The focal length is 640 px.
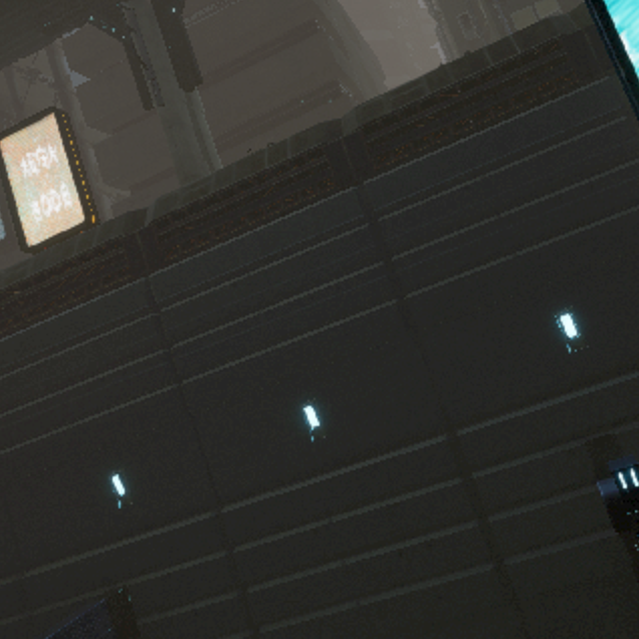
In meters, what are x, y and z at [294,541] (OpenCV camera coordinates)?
(-0.51, 5.01, 15.44)

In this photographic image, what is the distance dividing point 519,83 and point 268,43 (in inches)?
696

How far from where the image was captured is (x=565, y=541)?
44.4ft

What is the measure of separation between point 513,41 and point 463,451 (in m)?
9.45

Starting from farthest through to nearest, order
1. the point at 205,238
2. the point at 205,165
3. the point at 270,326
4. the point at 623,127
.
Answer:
1. the point at 205,165
2. the point at 205,238
3. the point at 270,326
4. the point at 623,127

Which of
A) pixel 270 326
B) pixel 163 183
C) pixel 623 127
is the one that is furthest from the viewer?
pixel 163 183

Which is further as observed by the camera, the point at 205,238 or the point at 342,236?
the point at 205,238

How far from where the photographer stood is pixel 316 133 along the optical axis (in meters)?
15.9

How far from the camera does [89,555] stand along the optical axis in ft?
56.9

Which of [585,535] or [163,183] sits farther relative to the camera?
[163,183]

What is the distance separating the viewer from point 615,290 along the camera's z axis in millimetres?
13060

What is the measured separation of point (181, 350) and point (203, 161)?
6.85 m

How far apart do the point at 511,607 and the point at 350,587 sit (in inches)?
138

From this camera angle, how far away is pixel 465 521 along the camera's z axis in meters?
14.3

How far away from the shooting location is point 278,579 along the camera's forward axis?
15685 mm

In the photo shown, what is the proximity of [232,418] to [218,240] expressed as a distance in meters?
4.47

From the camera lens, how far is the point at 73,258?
18.0m

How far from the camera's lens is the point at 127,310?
55.1ft

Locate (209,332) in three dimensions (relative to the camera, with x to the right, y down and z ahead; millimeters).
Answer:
(-2612, 241, 16074)

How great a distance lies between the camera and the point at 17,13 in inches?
868

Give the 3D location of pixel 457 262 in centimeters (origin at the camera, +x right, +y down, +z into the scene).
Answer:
(307, -131, 1396)

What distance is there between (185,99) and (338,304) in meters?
9.91
